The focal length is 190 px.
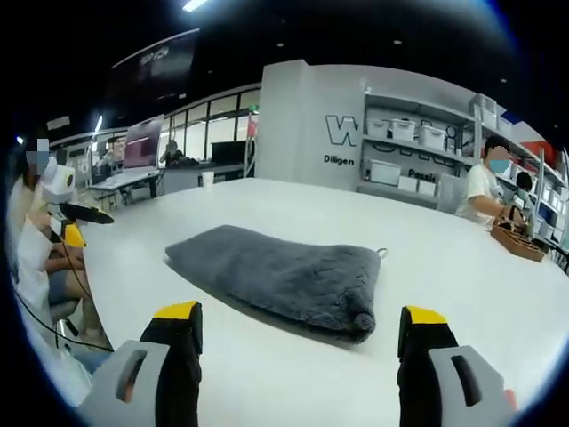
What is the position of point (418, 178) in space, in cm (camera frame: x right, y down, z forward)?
(180.6, -63.2, 227.8)

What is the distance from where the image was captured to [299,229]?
1.655ft

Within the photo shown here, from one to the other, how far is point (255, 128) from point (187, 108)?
10.504ft

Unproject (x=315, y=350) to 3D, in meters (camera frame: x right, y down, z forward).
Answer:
(0.023, 0.144, 0.174)

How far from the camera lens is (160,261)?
290mm

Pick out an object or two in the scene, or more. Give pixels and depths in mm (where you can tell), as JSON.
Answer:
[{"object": "towel", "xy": [280, 276], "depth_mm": 259}, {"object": "seated person", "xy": [484, 187]}, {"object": "white worktop", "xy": [445, 267], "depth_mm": 336}]

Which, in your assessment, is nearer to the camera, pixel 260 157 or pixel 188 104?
pixel 260 157

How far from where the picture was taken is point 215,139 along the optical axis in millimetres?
4003

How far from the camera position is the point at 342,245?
32.2cm

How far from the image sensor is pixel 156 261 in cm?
28.9

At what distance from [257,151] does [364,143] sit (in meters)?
1.716

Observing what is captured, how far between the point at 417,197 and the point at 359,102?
63.25 inches

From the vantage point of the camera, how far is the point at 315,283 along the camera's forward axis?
244 mm

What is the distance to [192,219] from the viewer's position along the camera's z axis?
0.512 meters

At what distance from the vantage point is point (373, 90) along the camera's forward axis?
2131 mm

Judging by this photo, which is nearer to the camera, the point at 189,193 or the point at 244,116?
the point at 189,193

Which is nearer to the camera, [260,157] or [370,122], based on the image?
[370,122]

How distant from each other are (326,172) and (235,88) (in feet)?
9.466
